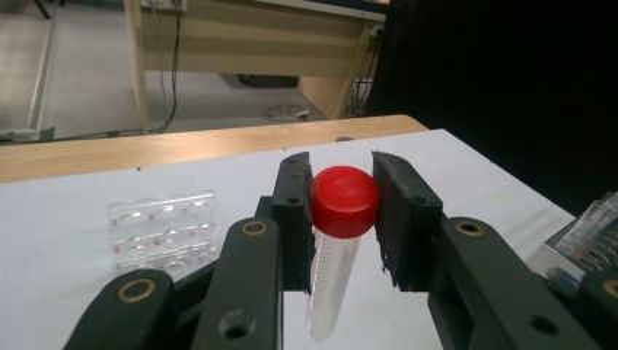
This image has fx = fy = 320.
Which is the more faraway one, the surface at (x=423, y=285) or the surface at (x=293, y=114)? -> surface at (x=293, y=114)
If I'm looking through this camera, how far away is the surface at (x=155, y=92) (millimeters)? Roughly is fine. -> 1860
Give me the range from the camera to the surface at (x=408, y=206). I need it in millimeters. Roughly is fine. -> 76
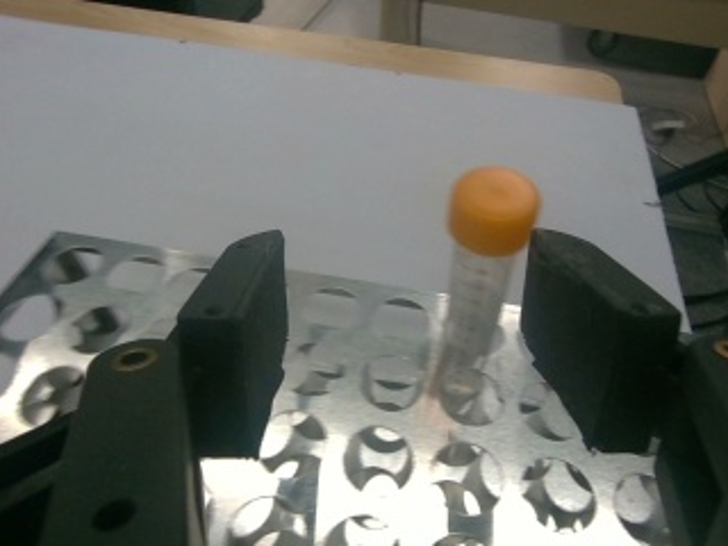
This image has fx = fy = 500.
Which is the more faraway one, the surface at (x=224, y=219) or the surface at (x=588, y=117)? -> surface at (x=588, y=117)
If I'm looking through this camera, how far away is the surface at (x=440, y=144) (millimeters)? Roughly is fine. -> 355
Give me the range from the camera to the surface at (x=85, y=171). I need it in millimeters. Roughly is fine. -> 325
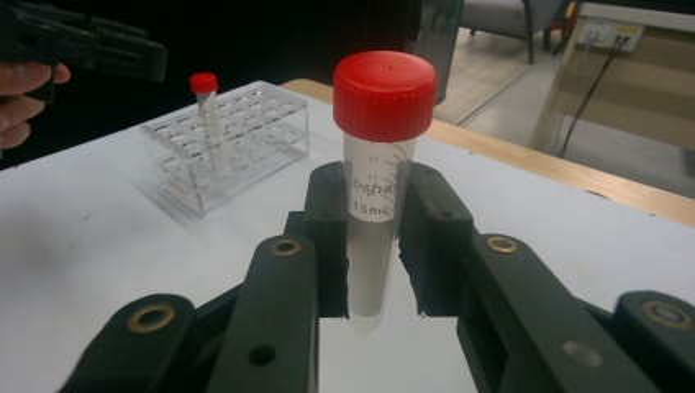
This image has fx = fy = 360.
Which is the more faraway one, the surface at (x=31, y=79) or the surface at (x=512, y=121)? -> surface at (x=512, y=121)
If I'm looking through this camera, how far away is the surface at (x=220, y=266) (millimeters)? Roughly is fine. -> 305
Give me the range from the camera to the surface at (x=392, y=279). I need it in millimeters. Roughly is fine. -> 300
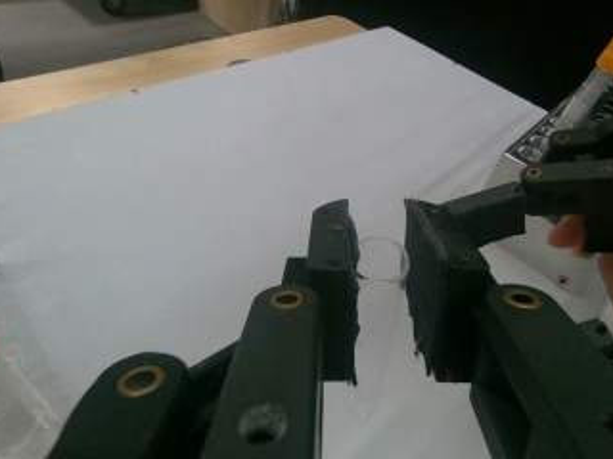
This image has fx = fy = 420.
Which is the more faraway one, the surface at (x=439, y=274) or the surface at (x=68, y=23)? -> surface at (x=68, y=23)
If I'm looking through this camera, how far away is the surface at (x=73, y=35) (millimeters)? Roughly is fine. -> 1840
Give me the range from the camera to the surface at (x=272, y=67). I need it in millimeters. Roughly is fine. -> 478
